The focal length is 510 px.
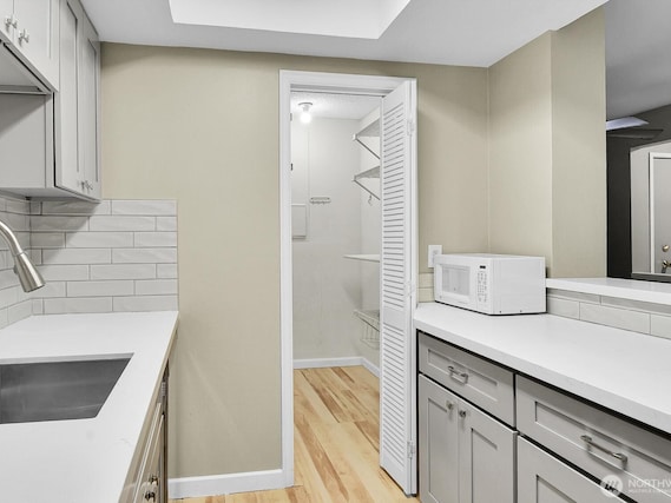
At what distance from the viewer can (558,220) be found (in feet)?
7.52

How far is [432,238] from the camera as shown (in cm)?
270

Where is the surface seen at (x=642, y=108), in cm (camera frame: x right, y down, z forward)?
(159, -74, 264)

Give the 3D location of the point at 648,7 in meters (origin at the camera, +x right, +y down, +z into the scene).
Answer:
(1.43, -1.12, 2.33)

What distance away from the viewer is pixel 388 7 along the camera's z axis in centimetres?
222

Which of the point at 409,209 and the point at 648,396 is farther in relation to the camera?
the point at 409,209

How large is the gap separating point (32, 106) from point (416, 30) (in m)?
1.57

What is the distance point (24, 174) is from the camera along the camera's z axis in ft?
5.40

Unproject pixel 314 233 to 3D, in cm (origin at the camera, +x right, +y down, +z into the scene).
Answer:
(-20, -17, 480)

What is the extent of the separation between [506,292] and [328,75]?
4.53 ft

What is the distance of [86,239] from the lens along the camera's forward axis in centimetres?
235

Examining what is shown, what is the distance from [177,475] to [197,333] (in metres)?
0.68

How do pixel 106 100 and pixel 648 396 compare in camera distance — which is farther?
pixel 106 100

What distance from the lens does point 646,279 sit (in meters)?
2.29

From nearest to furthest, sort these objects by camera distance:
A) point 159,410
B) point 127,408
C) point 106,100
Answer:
point 127,408, point 159,410, point 106,100

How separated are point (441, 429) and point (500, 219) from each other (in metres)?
1.15

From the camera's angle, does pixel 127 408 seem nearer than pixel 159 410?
Yes

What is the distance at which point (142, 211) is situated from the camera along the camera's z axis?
2395 mm

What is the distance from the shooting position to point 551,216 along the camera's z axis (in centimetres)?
229

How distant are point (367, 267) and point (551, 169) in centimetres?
262

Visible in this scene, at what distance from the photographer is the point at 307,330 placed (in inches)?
189

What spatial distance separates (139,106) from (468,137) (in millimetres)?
1690

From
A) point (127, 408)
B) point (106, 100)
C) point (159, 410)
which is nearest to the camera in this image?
point (127, 408)
